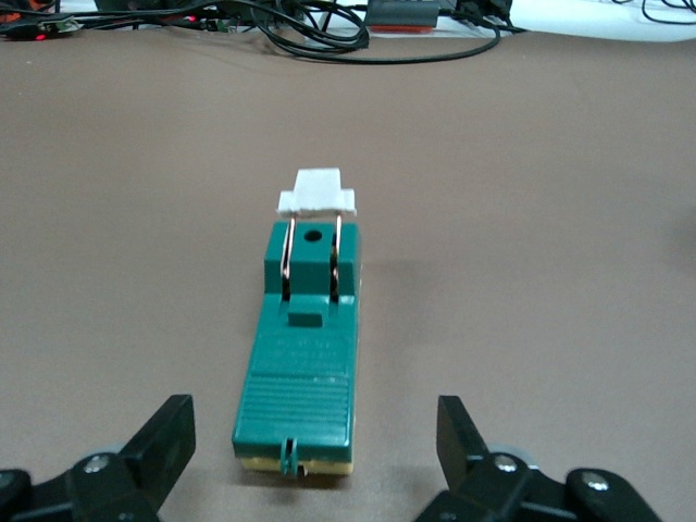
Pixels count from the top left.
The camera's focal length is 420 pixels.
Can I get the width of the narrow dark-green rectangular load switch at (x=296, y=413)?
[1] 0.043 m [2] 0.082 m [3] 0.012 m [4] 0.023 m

[1] 0.043 m

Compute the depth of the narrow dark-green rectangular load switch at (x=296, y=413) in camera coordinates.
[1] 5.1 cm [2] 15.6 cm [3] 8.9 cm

[2] 15.6 cm

